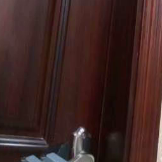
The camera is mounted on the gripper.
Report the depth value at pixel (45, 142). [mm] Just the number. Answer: 433
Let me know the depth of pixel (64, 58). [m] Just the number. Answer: 0.453
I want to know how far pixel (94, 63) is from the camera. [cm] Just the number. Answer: 48.5
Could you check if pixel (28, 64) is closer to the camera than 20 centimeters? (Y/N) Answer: N
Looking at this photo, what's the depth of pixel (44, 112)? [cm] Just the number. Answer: 43.4
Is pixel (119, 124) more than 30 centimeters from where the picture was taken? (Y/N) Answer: Y
